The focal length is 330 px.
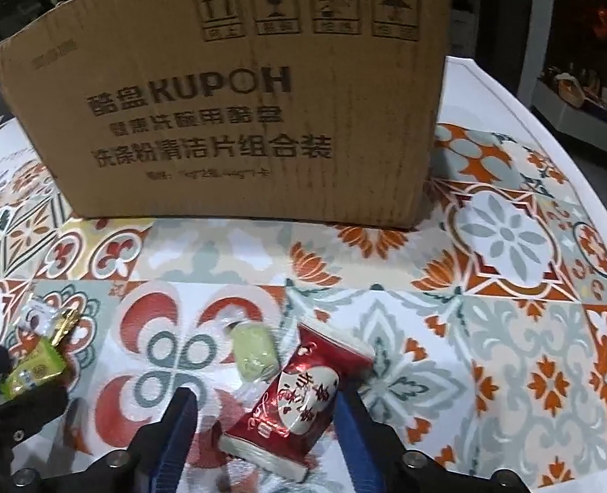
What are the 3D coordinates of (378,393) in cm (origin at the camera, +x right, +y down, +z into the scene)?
(3.2, 5.9, 12.7)

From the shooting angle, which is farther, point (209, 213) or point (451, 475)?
point (209, 213)

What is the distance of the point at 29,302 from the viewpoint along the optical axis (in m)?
0.156

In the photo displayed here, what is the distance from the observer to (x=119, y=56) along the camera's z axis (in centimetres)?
11.5

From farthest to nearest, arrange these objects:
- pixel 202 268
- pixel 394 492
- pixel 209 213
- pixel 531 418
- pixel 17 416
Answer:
1. pixel 209 213
2. pixel 202 268
3. pixel 531 418
4. pixel 17 416
5. pixel 394 492

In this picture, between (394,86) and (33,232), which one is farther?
(33,232)

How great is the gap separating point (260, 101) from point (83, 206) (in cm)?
15.3

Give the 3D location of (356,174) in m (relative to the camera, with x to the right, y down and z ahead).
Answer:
(0.026, -0.035, 0.160)

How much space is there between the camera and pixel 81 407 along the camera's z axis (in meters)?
0.121

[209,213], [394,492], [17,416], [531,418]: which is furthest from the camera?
[209,213]

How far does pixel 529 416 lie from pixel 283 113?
174 mm

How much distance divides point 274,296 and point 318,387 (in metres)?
0.059

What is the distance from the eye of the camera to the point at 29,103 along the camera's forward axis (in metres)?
0.129

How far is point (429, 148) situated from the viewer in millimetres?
142

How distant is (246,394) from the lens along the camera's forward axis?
0.128 metres

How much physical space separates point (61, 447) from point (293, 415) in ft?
0.385

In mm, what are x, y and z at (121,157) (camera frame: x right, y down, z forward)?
(-98, -54, 163)

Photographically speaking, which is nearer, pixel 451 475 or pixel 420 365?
pixel 451 475

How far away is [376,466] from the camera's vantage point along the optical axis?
69 millimetres

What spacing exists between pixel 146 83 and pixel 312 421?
0.158 meters

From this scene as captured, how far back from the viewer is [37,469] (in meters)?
0.096

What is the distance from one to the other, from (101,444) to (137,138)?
0.152 meters

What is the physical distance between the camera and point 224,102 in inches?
5.34
